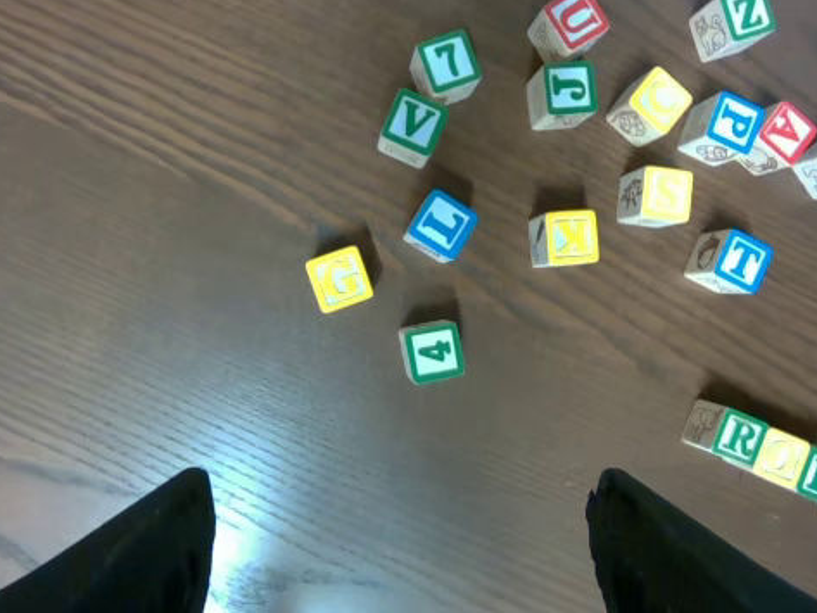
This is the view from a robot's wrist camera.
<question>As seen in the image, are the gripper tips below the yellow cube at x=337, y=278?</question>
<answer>yes</answer>
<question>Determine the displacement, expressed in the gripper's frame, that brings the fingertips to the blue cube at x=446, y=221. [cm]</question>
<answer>right 2.7 cm, down 2.5 cm, forward 23.1 cm</answer>
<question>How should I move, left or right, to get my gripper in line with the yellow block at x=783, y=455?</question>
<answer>right</answer>
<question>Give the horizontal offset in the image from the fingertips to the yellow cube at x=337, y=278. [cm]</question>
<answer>left 3.3 cm</answer>
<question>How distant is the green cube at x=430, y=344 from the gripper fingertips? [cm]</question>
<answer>about 21.9 cm</answer>
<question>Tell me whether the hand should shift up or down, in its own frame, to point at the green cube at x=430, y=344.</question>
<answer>down</answer>
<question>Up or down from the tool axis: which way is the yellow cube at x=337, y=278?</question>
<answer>down</answer>
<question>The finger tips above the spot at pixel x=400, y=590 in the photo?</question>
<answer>yes</answer>
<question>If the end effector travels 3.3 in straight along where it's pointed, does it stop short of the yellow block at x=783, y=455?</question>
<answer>yes</answer>
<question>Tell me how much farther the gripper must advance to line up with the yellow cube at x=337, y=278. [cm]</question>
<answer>about 21.2 cm</answer>
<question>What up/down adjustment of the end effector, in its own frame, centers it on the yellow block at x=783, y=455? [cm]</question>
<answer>down 15.8 cm</answer>
